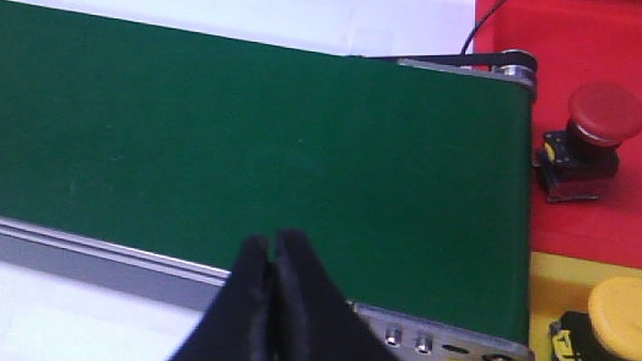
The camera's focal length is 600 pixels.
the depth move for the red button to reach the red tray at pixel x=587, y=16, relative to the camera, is farther
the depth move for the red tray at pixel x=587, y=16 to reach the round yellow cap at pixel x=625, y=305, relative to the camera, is closer
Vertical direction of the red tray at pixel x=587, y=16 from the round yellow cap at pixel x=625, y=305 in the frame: up
